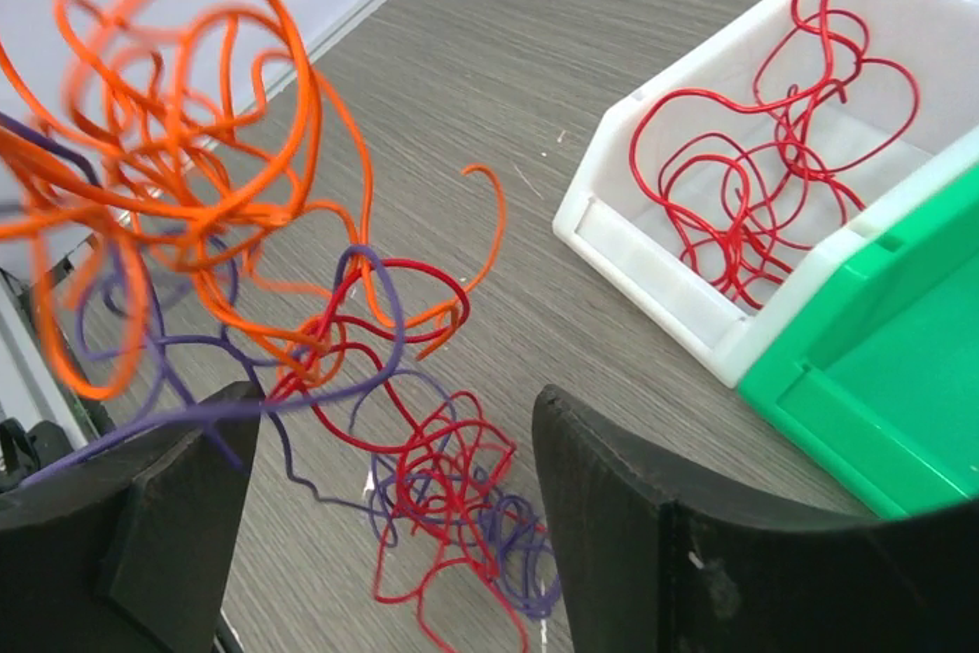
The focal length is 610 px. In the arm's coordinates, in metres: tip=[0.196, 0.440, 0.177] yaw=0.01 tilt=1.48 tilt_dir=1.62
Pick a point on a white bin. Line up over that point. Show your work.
White bin: pixel (936, 23)
Going straight down, the gripper lands at: (509, 552)
Gap right in the picture ≈ 0.217 m
Gap up in the picture ≈ 0.182 m
Picture right, in the arm's axes = (cos(yaw), sin(yaw)) = (cos(0.01), sin(0.01)) = (1.000, 0.010)
Picture up, in the arm's axes = (-sin(yaw), cos(yaw)) = (-0.010, 1.000)
Move = gap right * picture right + gap up * picture up = 0.217 * (1.000, 0.010) + 0.182 * (-0.010, 1.000) = (0.215, 0.184) m
Target = tip + move = (0.196, 0.440) + (0.215, 0.184) = (0.411, 0.624) m
Length of the move = sqrt(0.215^2 + 0.184^2) = 0.283 m
Lined up to begin with (within 0.02 m)? 0.283 >= 0.02, so no
